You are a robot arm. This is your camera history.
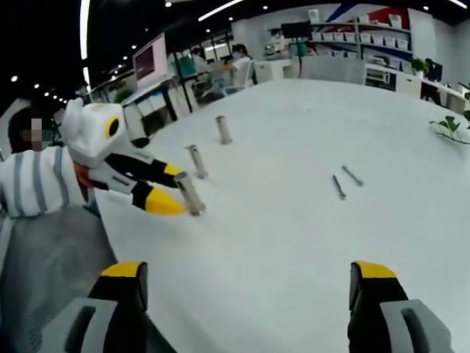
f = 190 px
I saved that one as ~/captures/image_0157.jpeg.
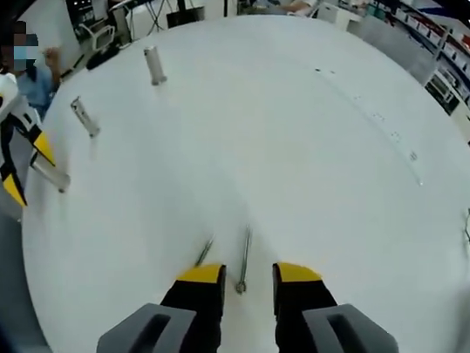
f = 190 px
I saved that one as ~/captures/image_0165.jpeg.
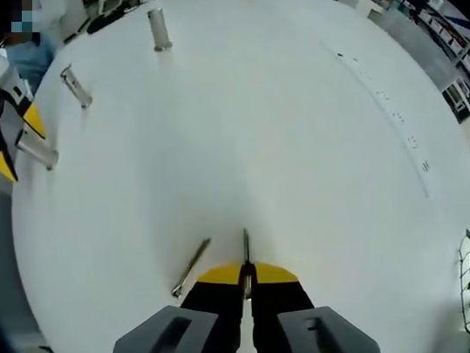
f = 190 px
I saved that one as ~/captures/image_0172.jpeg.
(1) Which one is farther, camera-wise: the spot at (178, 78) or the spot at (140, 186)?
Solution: the spot at (178, 78)
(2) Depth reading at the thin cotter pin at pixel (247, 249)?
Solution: 12.2 centimeters
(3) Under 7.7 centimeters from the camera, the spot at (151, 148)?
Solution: no
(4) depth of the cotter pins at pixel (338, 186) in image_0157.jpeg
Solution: 23.2 centimeters
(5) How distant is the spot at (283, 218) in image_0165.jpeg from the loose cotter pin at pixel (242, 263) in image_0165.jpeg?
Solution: 4.9 centimeters
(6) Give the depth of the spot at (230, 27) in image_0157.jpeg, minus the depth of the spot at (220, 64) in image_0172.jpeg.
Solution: 420.5 centimeters
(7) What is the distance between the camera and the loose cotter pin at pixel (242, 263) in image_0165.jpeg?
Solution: 12.9 centimeters
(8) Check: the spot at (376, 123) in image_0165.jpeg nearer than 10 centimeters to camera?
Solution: no
